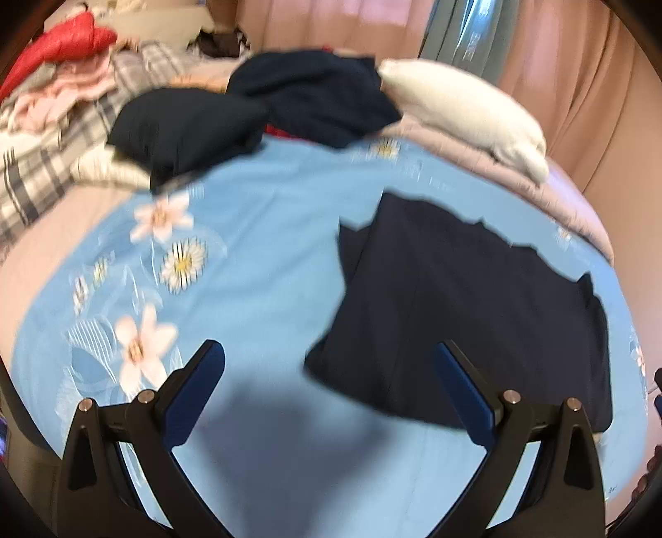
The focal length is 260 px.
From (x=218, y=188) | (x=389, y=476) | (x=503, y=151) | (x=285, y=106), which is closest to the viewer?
(x=389, y=476)

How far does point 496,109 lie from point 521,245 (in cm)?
39.8

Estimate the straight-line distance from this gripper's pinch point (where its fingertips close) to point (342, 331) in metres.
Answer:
0.104

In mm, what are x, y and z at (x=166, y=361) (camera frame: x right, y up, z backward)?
(-152, -84, -189)

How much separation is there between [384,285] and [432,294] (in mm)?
54

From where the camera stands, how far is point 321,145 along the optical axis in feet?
1.652

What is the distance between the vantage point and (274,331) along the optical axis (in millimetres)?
232

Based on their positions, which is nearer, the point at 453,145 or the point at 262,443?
the point at 262,443

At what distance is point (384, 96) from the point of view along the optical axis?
425mm

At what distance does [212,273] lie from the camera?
0.262m

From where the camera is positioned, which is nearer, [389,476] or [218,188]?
[389,476]

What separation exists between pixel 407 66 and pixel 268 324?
0.741 m

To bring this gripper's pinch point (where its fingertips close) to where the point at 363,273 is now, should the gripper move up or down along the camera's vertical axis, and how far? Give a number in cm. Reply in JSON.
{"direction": "up", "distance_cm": 3.2}

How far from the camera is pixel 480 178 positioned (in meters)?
0.567

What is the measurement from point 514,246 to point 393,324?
314mm

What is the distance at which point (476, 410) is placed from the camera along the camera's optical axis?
67 millimetres

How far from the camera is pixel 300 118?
460 millimetres

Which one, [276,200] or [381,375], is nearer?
[381,375]

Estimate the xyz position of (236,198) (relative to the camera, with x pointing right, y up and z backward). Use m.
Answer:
(-0.142, 0.108, -0.349)

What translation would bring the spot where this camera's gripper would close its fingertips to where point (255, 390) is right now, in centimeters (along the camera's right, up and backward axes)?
(-6.4, -6.7, -6.2)

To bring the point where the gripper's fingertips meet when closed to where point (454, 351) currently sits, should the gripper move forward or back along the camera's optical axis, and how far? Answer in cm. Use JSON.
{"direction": "back", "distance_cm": 3.7}

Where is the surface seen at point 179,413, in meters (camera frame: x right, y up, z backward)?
(-0.051, -0.048, -0.064)

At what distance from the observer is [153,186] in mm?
314

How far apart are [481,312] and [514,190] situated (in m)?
0.555

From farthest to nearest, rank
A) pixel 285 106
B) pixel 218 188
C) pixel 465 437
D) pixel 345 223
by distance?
pixel 285 106, pixel 218 188, pixel 345 223, pixel 465 437

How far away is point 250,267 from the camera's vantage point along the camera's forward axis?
27.5 cm
